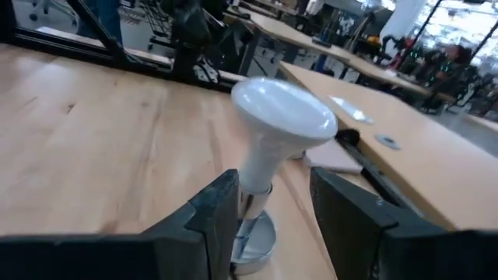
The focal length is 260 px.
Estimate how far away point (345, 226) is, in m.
0.074
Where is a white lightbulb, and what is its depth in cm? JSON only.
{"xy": [289, 120], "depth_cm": 18.6}
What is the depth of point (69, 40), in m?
0.558
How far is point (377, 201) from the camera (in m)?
0.074
